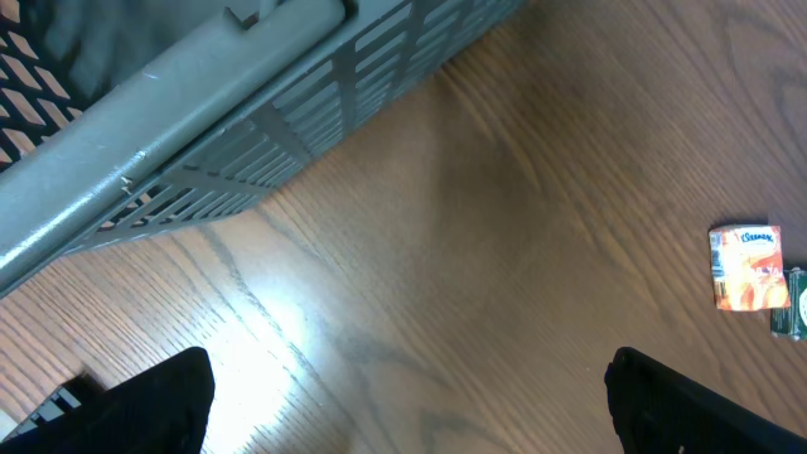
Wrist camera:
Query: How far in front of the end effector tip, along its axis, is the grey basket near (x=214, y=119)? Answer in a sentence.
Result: Moving straight along its axis, the tool tip reaches the level of the grey basket near (x=214, y=119) after 4.7 cm.
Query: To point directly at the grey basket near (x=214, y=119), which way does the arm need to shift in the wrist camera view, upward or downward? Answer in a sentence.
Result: Pointing the TCP at the grey basket near (x=214, y=119) means moving it in the image up.
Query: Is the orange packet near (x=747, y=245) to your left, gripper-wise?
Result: No
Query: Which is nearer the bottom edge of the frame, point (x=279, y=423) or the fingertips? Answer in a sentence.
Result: Point (x=279, y=423) is nearer the bottom of the frame than the fingertips.
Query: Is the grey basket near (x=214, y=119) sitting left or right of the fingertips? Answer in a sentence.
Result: For alignment with the grey basket near (x=214, y=119), the direction of travel is left.
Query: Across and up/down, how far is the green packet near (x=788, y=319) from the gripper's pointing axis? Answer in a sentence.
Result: To line the gripper up with the green packet near (x=788, y=319) in its own frame, it should move 34.9 cm right and 16.6 cm down.
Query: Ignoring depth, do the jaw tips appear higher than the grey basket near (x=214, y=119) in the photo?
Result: No.
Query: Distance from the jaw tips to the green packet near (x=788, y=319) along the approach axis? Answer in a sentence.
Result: The fingertips would come level with the green packet near (x=788, y=319) after a forward move of 22.6 cm.
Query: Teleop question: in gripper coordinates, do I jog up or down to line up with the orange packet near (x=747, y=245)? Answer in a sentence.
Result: In the gripper frame, the vertical direction toward the orange packet near (x=747, y=245) is down.
